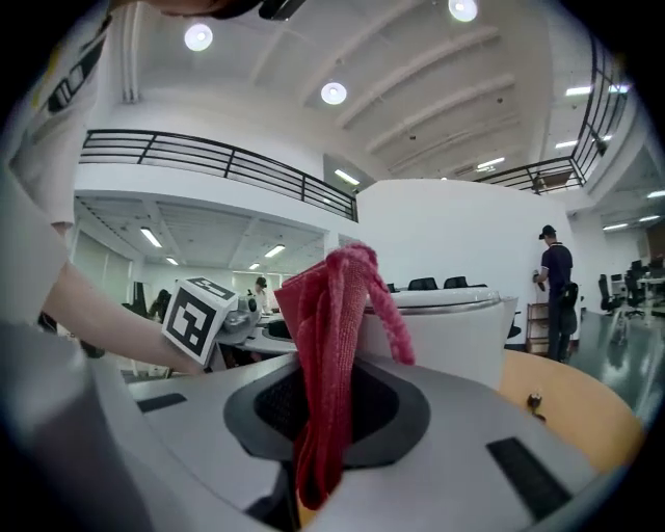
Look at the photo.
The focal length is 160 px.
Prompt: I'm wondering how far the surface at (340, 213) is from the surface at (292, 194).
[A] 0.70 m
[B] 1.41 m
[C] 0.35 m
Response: B

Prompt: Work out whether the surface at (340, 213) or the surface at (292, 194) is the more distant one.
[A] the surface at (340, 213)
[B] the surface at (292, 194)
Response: A

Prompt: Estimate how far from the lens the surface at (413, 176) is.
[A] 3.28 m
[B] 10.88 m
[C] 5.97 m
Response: C

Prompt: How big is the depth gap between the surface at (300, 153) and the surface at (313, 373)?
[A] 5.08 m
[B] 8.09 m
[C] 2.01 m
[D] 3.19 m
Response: D

